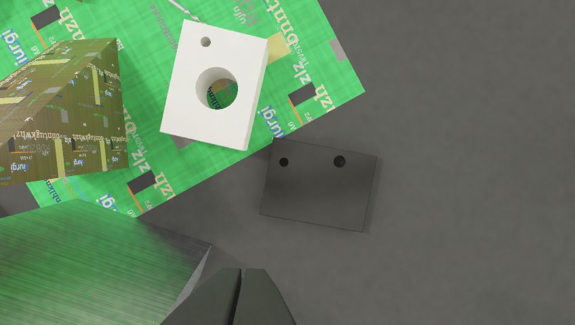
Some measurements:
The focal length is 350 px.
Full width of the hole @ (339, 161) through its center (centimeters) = 1.0
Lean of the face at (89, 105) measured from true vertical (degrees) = 0
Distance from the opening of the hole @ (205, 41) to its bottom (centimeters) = 1.2
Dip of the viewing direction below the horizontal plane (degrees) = 87
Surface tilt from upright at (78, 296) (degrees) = 0
